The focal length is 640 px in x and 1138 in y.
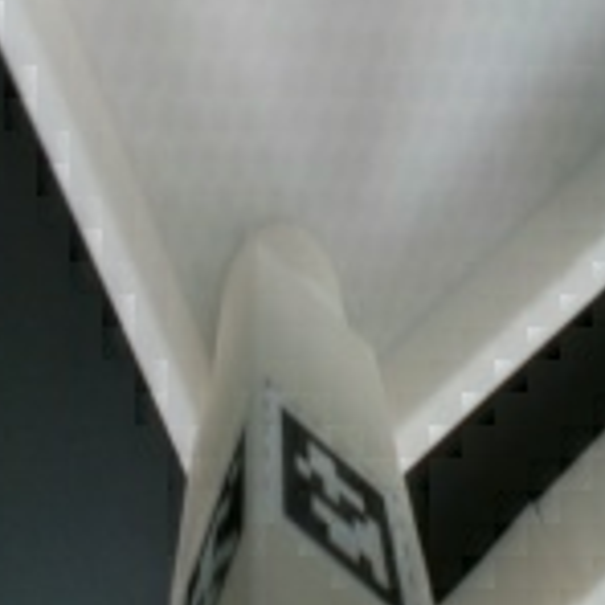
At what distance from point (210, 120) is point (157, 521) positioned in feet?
0.220

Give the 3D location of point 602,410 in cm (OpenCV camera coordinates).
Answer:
(8.8, 1.8, 18.4)

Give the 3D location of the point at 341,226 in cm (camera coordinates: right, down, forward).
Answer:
(1.0, -1.1, 16.8)

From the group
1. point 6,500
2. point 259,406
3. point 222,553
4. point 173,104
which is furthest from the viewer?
point 6,500

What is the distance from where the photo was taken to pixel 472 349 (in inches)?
6.26

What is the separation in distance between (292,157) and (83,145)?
0.168 feet

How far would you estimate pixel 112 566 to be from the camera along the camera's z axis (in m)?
0.187

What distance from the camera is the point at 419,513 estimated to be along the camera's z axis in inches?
7.40

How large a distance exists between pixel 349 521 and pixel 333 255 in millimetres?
77

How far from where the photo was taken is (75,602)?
0.189m

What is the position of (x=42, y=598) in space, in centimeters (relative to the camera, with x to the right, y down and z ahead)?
(-7.4, 4.8, 18.8)

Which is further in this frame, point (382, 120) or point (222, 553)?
point (382, 120)

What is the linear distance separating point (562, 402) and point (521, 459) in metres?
0.015

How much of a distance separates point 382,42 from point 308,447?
0.254 feet

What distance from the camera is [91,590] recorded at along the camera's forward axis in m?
0.188

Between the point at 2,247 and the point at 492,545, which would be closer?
the point at 2,247

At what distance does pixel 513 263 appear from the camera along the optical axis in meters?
0.169

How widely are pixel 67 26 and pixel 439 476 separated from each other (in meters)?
0.118

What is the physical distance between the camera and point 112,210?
0.138m

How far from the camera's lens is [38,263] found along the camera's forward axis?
16.9 cm

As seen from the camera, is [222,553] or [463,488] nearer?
[222,553]

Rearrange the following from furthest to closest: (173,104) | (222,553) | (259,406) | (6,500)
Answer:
(6,500), (173,104), (259,406), (222,553)

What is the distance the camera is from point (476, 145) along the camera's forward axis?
0.545ft
